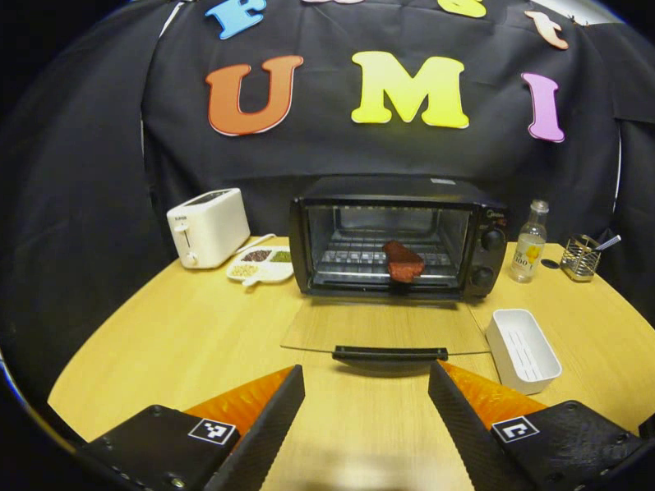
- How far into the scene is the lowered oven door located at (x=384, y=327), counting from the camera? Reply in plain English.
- About 14.9 inches from the camera.
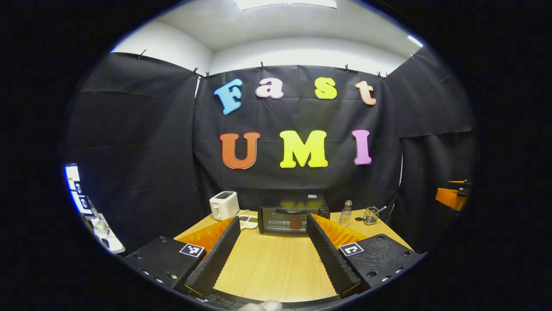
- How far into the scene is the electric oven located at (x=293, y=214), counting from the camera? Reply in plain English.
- About 23.5 inches from the camera.
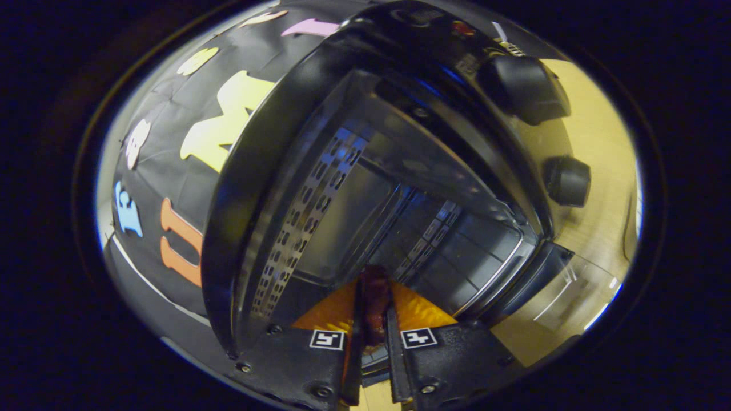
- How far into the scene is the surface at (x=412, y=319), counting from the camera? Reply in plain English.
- About 2.9 inches from the camera.
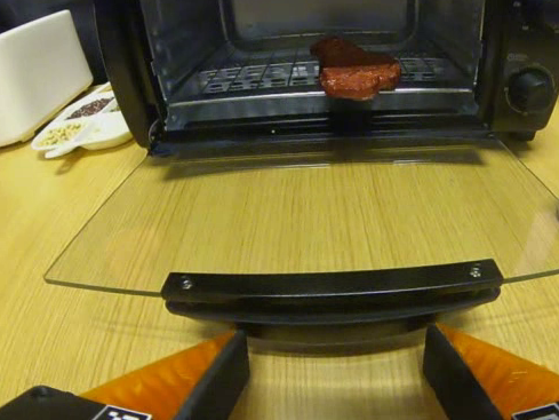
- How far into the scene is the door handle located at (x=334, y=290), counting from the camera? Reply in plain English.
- About 5.2 inches from the camera.
